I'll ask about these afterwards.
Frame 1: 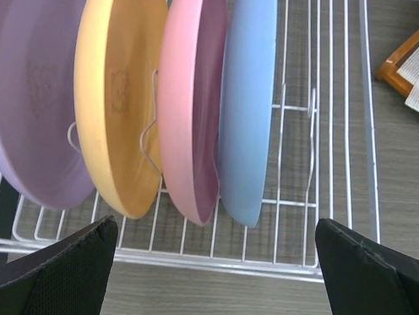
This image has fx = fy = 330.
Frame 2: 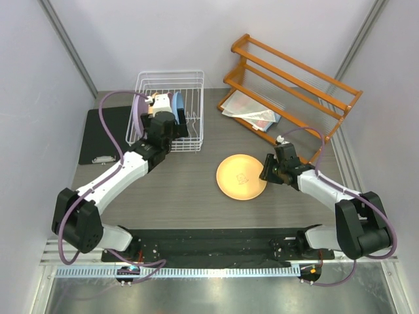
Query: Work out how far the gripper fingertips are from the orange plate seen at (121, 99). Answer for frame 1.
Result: Approximately 17.5 centimeters.
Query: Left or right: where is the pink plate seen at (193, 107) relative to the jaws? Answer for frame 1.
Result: Going by the photo, left.
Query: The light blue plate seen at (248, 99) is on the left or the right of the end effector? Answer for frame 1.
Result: Right, judging by the image.
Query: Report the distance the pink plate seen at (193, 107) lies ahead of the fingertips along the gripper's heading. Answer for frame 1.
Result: 7.1 centimeters ahead.
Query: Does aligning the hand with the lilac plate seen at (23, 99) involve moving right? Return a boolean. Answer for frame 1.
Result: False
